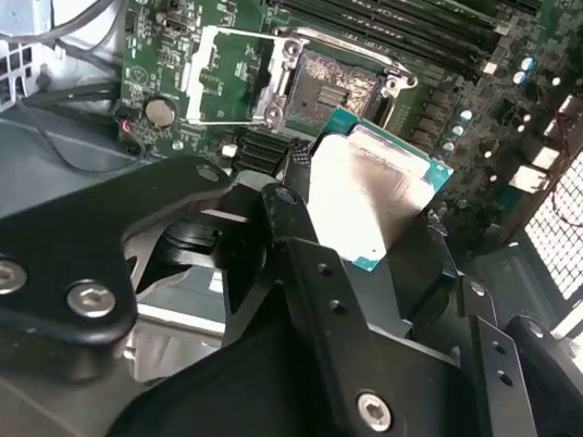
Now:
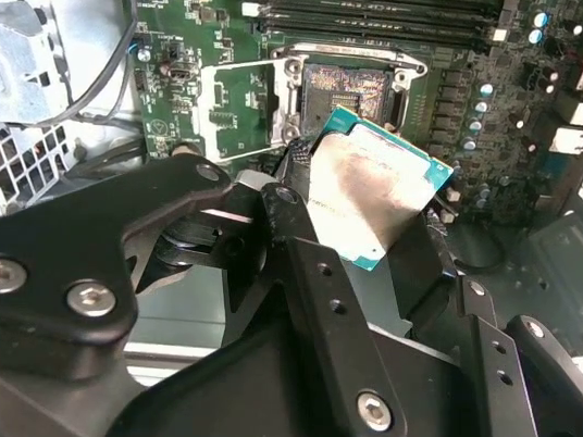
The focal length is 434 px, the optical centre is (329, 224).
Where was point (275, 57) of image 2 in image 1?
[276, 34]
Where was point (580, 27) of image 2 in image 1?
[558, 79]
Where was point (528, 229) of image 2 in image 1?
[473, 253]
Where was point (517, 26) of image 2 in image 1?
[505, 64]
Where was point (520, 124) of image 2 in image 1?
[488, 154]
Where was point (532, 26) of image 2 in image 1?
[518, 68]
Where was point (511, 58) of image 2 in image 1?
[494, 92]
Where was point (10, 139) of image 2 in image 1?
out of view
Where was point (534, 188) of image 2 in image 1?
[487, 216]
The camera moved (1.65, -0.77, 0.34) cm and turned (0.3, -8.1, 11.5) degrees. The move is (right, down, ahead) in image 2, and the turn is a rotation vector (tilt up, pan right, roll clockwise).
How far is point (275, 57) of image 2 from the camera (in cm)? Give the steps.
In image 1: (276, 34)
Lens distortion: small
Without the rotation = (276, 34) rotated by (-0.3, 8.1, -11.5) degrees = (301, 47)
Disparity in x = 301 - 275 = 26 px
Pixels from centre = 301 - 329 = -28 px
Depth = (focal length * move right - pixels from centre * move ahead) / disparity = (434 * 1.65 - (-28) * 0.34) / 26 = (716.1 - (-9.52)) / 26 = 725.62 / 26 = 27.9 cm
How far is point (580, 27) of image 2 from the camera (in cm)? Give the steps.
In image 1: (558, 79)
Lens distortion: small
Without the rotation = (558, 79) rotated by (-0.3, 8.1, -11.5) degrees = (605, 16)
Disparity in x = 605 - 580 = 25 px
Pixels from centre = 605 - 329 = 276 px
Depth = (focal length * move right - pixels from centre * move ahead) / disparity = (434 * 1.65 - 276 * 0.34) / 25 = (716.1 - 93.84) / 25 = 622.26 / 25 = 24.9 cm
